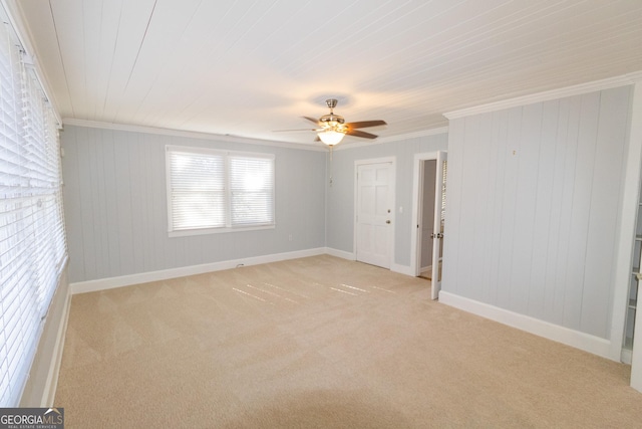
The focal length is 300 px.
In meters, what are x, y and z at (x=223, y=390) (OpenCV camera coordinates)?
(-0.75, 1.34, 2.29)

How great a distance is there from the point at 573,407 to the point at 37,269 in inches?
150

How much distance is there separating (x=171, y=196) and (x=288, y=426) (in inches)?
164

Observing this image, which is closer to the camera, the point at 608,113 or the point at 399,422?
the point at 399,422

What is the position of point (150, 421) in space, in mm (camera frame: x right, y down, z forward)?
(-1127, 1369, 1981)

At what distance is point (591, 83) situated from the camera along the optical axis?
2758 millimetres

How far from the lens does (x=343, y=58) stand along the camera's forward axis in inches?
87.7

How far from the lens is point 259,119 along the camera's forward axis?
408 centimetres

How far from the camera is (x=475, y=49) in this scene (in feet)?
6.93

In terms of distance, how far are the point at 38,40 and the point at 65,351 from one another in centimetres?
263

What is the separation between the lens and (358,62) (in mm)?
2295

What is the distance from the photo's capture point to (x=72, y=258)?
427 centimetres

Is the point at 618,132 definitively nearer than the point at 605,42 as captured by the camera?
No

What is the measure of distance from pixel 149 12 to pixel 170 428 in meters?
2.52

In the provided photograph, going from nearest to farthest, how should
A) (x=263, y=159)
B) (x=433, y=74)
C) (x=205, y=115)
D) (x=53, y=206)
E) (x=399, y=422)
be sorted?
(x=399, y=422) → (x=433, y=74) → (x=53, y=206) → (x=205, y=115) → (x=263, y=159)

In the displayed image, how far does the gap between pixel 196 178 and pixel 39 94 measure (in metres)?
2.81

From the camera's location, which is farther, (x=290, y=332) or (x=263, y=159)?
(x=263, y=159)

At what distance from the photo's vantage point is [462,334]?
126 inches

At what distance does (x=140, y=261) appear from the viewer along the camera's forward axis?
4809 mm

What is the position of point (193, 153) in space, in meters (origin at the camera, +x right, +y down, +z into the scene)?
(-2.21, -1.06, 5.17)

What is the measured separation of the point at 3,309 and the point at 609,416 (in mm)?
3551

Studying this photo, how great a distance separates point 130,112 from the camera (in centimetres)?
378

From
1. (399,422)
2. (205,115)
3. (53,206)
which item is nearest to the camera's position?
(399,422)
